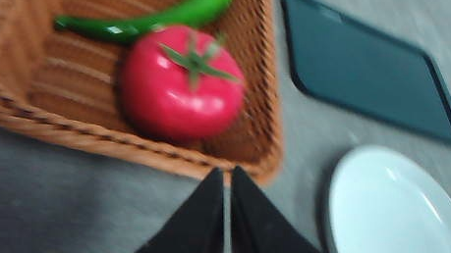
1. Viewed upside down, would the tomato located at (183, 83) look higher in the photo than the green pepper located at (146, 18)?
yes
2. A stop to keep the green pepper located at (146, 18) from being shoved away by the gripper should go on which side of the green pepper located at (146, 18), right or left, in the camera's view?
left
